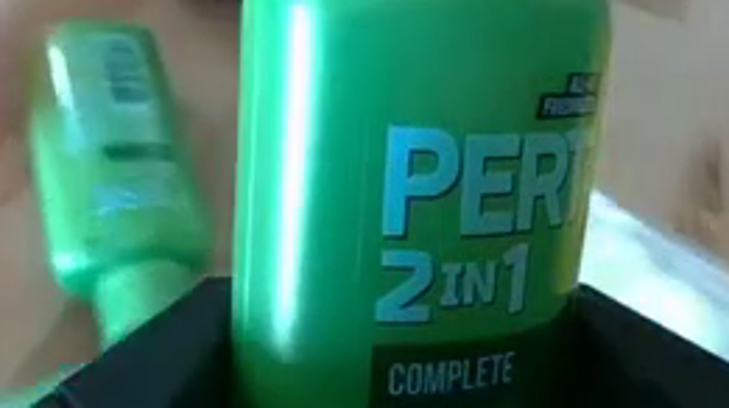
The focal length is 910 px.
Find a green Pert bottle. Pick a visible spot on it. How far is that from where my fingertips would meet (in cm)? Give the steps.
Where the fingertips would meet: pixel (395, 339), depth ≈ 11.0 cm
Green Pert bottle: pixel (425, 23), depth ≈ 7.7 cm
Forward = object depth - fingertip depth = 7.7 - 11.0 = -3.3 cm
Right of the fingertips ≈ 0.0 cm
Down from the fingertips ≈ -3.2 cm
Straight-line distance = √(forward² + right² + down²) = √((-3.3)² + 0.0² + (-3.2)²) = 4.6 cm
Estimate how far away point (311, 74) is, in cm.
8.0
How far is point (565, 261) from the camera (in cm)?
8.8
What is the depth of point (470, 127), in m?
0.08
